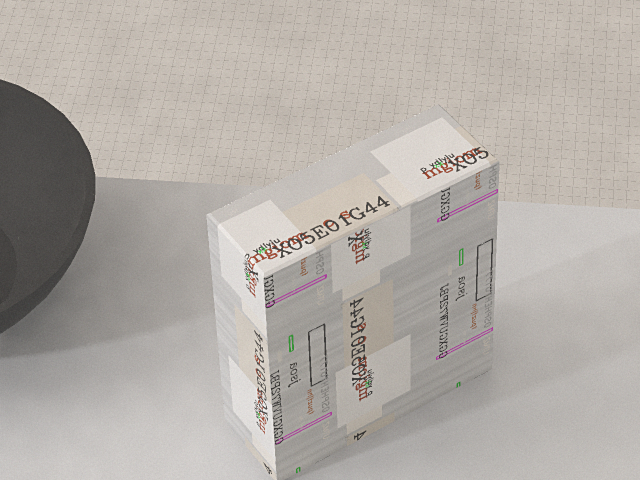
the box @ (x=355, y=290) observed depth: 63.1 cm.
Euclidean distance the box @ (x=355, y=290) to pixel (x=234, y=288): 3.3 cm.
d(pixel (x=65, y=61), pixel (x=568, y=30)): 41.1 cm.
